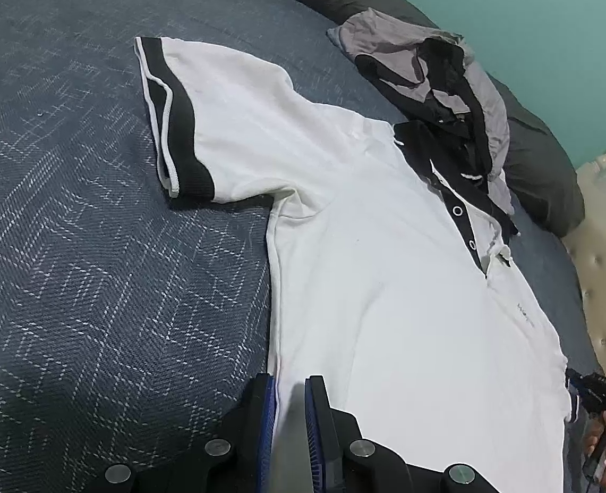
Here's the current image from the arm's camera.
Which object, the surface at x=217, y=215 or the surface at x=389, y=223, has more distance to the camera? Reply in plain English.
Looks like the surface at x=389, y=223.

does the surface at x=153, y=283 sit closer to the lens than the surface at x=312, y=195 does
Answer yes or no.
Yes

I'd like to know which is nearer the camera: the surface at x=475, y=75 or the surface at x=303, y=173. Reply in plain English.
Looks like the surface at x=303, y=173.

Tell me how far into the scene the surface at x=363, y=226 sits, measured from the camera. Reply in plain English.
The depth is 8.1 inches.

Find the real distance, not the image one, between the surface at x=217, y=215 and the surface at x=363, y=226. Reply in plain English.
roughly 3.9 inches

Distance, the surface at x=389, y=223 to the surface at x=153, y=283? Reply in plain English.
Close to 6.7 inches.

